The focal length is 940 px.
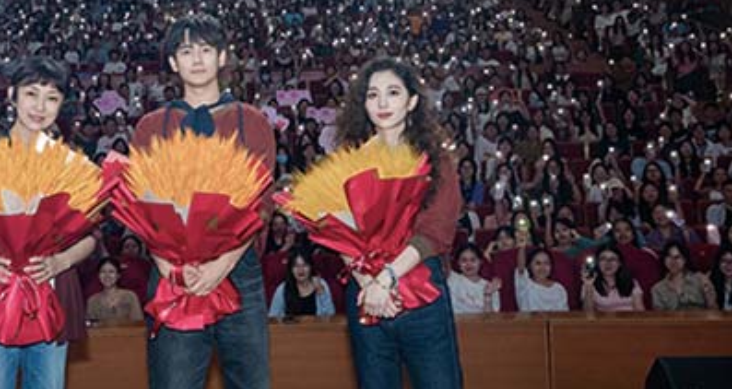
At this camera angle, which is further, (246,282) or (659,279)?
(659,279)

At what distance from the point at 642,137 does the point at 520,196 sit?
2725 mm

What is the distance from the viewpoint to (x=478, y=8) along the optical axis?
52.2 feet

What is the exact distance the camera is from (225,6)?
15877mm

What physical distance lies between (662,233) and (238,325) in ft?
16.6

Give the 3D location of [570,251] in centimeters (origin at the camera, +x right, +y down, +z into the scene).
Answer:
(124, 36, 622)

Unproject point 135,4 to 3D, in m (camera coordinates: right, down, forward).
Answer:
(-3.91, -3.24, 15.68)

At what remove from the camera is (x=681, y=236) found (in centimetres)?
659

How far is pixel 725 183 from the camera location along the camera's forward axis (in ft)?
26.4

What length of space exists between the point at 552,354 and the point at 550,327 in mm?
137

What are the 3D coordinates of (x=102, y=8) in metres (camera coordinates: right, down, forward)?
(-4.47, -3.18, 15.60)

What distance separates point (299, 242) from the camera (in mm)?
5976

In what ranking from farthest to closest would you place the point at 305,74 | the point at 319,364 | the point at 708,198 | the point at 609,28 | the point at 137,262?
the point at 609,28, the point at 305,74, the point at 708,198, the point at 137,262, the point at 319,364

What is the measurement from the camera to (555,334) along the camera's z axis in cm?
470

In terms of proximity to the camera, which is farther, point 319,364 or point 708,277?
point 708,277

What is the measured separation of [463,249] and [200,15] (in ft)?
11.4

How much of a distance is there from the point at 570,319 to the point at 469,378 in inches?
22.0

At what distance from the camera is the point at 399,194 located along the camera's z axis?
2.39 m

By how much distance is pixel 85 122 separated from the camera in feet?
30.1

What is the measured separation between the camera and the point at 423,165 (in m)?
2.45

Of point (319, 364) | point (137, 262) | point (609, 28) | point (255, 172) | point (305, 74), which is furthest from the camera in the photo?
point (609, 28)

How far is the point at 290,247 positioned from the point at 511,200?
265cm
